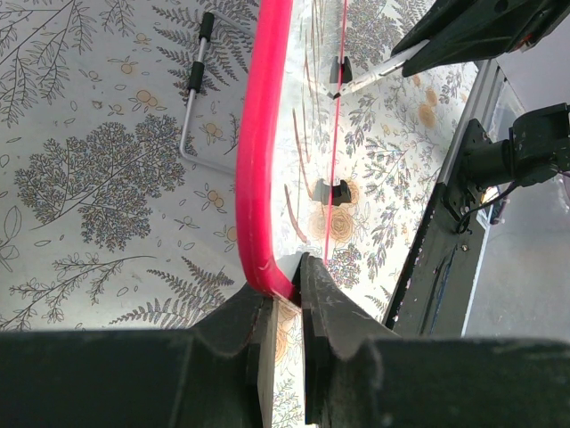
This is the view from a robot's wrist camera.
1. Assess if the point at (x=2, y=25) is at a larger distance from the camera than the point at (x=337, y=237).
No
2. Is it the case that the point at (x=454, y=310) is closer to the camera than the point at (x=377, y=70)?
No
3. As seen in the photo, which lies farther from the camera: the point at (x=438, y=277) or the point at (x=72, y=136)? Answer in a sentence.
Comparing how far the point at (x=438, y=277) and the point at (x=72, y=136) are from the camera, the farther is the point at (x=438, y=277).
4. Looking at this photo, what's the depth of the point at (x=27, y=153)? Answer in a sentence.
The z-distance from the camera to the point at (x=27, y=153) is 25.5 centimetres.
